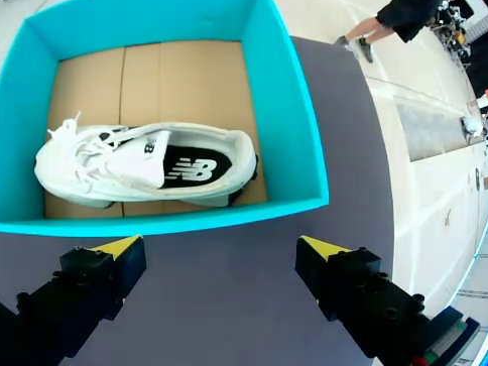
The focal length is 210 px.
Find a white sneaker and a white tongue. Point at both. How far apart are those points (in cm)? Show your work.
White sneaker: pixel (99, 166), depth ≈ 18.9 cm
White tongue: pixel (137, 161), depth ≈ 18.6 cm
Difference in the image plane ≈ 4.6 cm
Depth difference = 18.9 - 18.6 = 0.3 cm
Distance = sqrt(difference in the image plane^2 + depth difference^2) = sqrt(4.6^2 + 0.3^2) = 4.6 cm
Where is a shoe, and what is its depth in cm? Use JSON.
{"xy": [365, 47], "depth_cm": 147.4}
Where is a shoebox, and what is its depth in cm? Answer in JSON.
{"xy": [189, 50], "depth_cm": 32.5}
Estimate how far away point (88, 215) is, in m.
0.26
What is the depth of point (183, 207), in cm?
28.4
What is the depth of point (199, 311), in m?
0.26
